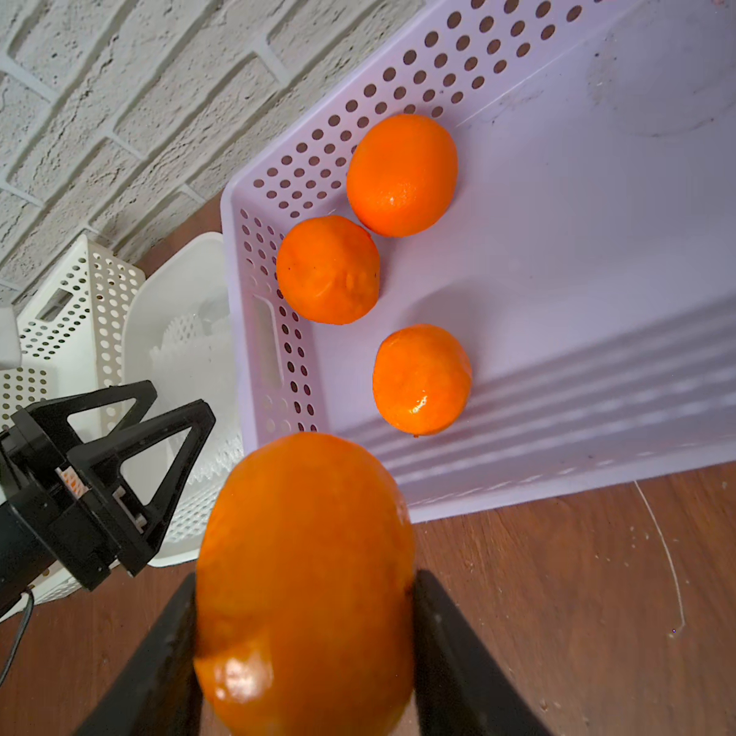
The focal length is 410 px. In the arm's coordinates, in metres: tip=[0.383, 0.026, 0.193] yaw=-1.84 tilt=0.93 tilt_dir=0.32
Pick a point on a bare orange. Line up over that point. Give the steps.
Bare orange: pixel (305, 585)
Spot straight below the gripper: (315, 596)
Error right in the picture ≈ 0.011 m, after correcting for the viewing angle (in raw pixels, the point is left of the landing spot)
Error up in the picture ≈ 0.007 m
Picture right, in the arm's axes = (cos(yaw), sin(yaw)) = (cos(-1.84), sin(-1.84)) = (-0.266, -0.964)
Picture up, in the arm's axes = (-sin(yaw), cos(yaw)) = (0.964, -0.266)
Move = error right · picture right + error up · picture up = 0.011 · (-0.266, -0.964) + 0.007 · (0.964, -0.266) = (0.004, -0.012) m
Target = tip + move = (0.383, 0.026) + (0.004, -0.012) = (0.387, 0.014) m
Length of the move = √(0.004² + (-0.012)²) = 0.013 m
Lined up before the move (within 0.02 m)? 0.013 < 0.02, so yes
